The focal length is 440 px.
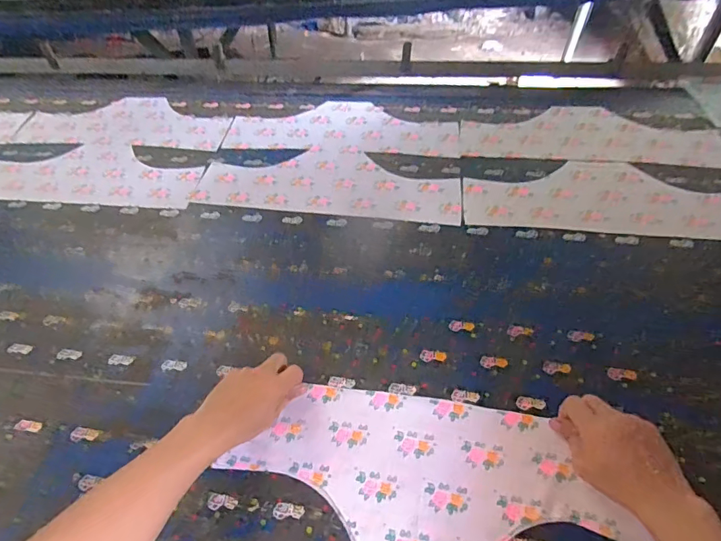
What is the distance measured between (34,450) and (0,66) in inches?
53.63

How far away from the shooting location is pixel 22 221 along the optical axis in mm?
785

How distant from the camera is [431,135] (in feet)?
2.934

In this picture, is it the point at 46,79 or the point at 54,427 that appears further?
the point at 46,79

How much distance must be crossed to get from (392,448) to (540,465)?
162mm

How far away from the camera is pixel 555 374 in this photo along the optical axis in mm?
567

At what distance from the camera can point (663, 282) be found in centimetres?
66.7

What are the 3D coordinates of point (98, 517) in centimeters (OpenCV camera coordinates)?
(-20.6, 19.4, 33.4)

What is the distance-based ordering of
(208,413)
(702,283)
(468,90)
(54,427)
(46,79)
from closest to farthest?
(208,413) < (54,427) < (702,283) < (468,90) < (46,79)

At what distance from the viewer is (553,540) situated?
17.85 inches

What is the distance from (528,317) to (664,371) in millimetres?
165

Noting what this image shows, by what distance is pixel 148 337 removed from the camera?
1.996 ft

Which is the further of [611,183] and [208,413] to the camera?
[611,183]

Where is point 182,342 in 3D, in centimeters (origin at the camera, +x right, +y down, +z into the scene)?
(-25.0, 10.1, 60.2)

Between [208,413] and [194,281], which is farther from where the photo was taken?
[194,281]

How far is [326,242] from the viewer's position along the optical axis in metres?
0.718

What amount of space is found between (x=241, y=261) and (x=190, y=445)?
1.091 feet

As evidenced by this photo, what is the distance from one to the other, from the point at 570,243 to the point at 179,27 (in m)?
1.735

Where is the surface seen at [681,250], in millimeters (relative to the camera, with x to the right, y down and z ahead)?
(479, -30, 692)

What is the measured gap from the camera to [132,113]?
99.6cm

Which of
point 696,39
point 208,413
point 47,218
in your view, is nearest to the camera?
point 208,413

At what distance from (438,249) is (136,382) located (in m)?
0.476

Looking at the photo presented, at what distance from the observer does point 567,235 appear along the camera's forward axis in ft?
2.369
